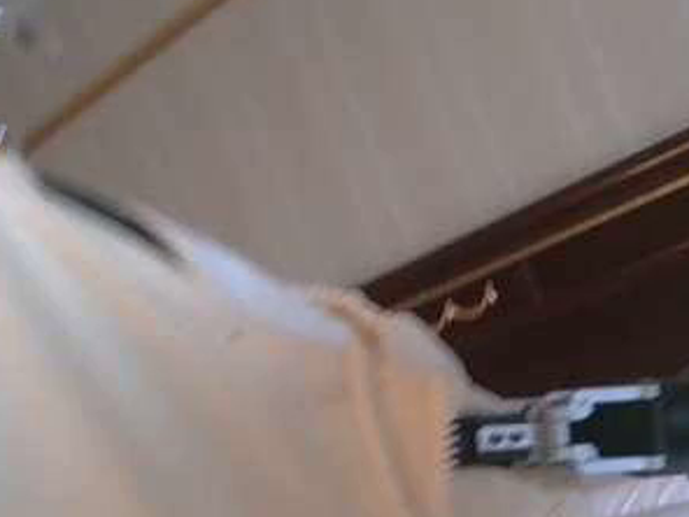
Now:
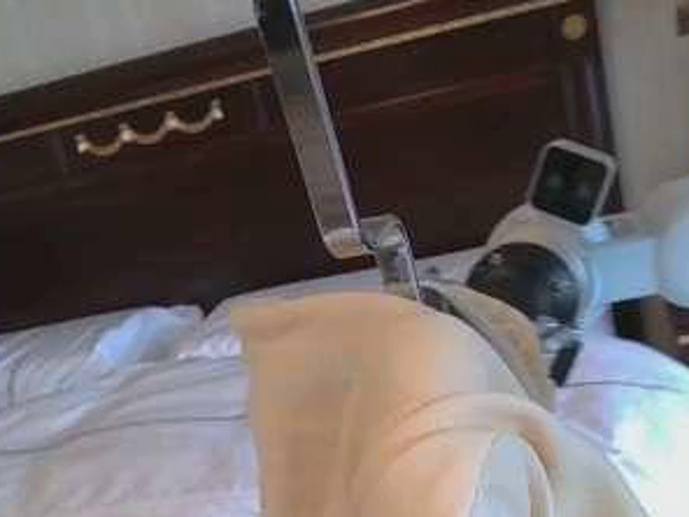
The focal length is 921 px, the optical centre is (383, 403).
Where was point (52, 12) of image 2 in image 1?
[336, 234]
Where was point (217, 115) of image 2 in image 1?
[491, 297]
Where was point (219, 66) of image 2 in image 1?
[487, 253]
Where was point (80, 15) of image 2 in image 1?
[360, 231]
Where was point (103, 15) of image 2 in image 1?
[380, 227]
